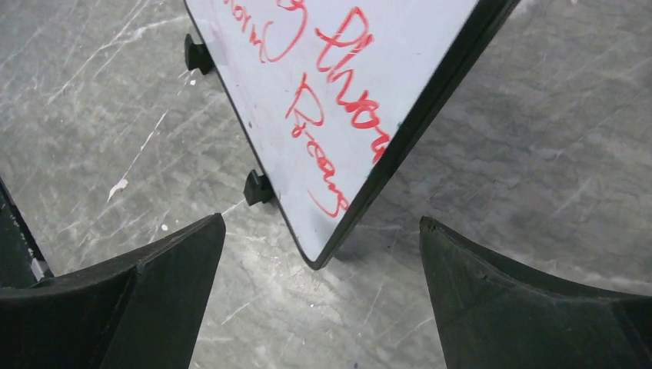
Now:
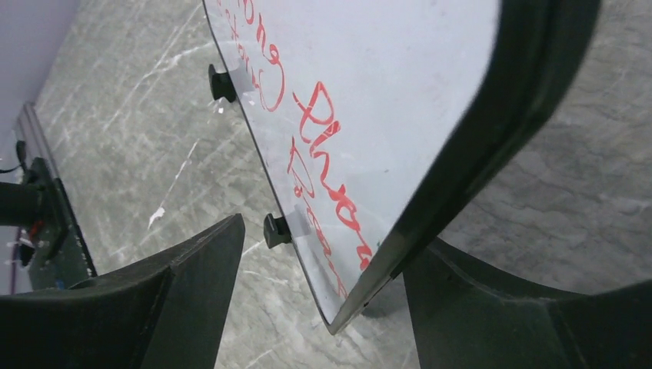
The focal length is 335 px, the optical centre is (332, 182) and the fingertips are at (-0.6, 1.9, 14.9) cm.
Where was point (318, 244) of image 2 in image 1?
[317, 173]
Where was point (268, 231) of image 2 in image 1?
[251, 186]
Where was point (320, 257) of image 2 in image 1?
[315, 188]
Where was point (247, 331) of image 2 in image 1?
[223, 289]
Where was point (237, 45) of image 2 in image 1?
[234, 7]
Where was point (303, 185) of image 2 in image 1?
[308, 119]
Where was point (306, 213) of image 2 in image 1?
[305, 148]
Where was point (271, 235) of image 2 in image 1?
[253, 191]
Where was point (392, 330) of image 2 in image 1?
[366, 269]
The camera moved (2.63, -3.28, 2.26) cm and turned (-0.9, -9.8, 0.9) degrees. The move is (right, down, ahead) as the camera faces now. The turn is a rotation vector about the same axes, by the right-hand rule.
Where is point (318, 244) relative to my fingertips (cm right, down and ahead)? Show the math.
In image 1: (317, 173)
Lens distortion: small
Without the rotation = (317, 173) rotated by (0.9, 9.8, -0.9) degrees = (374, 167)
Disparity in y = 167 - 244 = -77 px
Pixels from centre = 167 - 182 = -15 px
Depth = (focal length * move down - pixels from centre * move ahead) / disparity = (335 * (-3.28) - (-15) * 2.26) / (-77) = (-1098.8 - (-33.9)) / (-77) = -1064.9 / (-77) = 13.8 cm
Right of the camera = (x - centre x) * depth / focal length = (318 - 332) * 13.8 / 335 = -0.6 cm
Down from the camera = (y - centre y) * depth / focal length = (244 - 182) * 13.8 / 335 = 2.6 cm
Offset = (right, down, depth) - fingertips = (-0.6, 2.6, 13.8) - (-0.6, 1.9, 14.9) = (0.0, 0.7, -1.1) cm
Would closing now pinch that exact spot? yes
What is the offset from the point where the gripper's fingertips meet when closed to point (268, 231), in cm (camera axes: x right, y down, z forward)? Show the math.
In image 1: (251, 186)
Lens distortion: small
Without the rotation = (251, 186) rotated by (0.9, 9.8, -0.9) degrees = (310, 181)
Disparity in y = 181 - 231 = -50 px
Pixels from centre = 181 - 182 = -1 px
Depth = (focal length * move down - pixels from centre * move ahead) / disparity = (335 * (-3.28) - (-1) * 2.26) / (-50) = (-1098.8 - (-2.26)) / (-50) = -1096.54 / (-50) = 21.9 cm
Right of the camera = (x - centre x) * depth / focal length = (268 - 332) * 21.9 / 335 = -4.2 cm
Down from the camera = (y - centre y) * depth / focal length = (231 - 182) * 21.9 / 335 = 3.2 cm
Offset = (right, down, depth) - fingertips = (-4.2, 3.2, 21.9) - (-0.6, 1.9, 14.9) = (-3.6, 1.3, 7.0) cm
Would closing now pinch that exact spot? no
